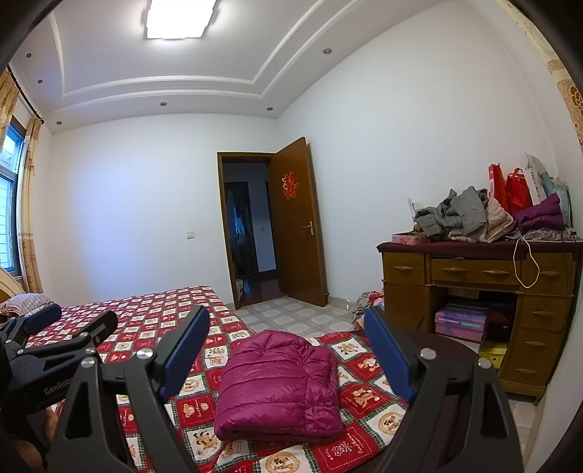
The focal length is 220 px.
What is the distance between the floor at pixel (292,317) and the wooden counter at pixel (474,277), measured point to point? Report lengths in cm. 182.0 cm
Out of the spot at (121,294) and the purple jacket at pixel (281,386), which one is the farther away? the spot at (121,294)
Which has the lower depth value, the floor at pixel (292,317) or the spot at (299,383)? the spot at (299,383)
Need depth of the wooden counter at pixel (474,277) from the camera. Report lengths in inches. 27.6 in
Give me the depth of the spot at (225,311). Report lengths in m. 0.997 m
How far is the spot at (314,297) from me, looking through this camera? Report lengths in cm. 257.1 cm
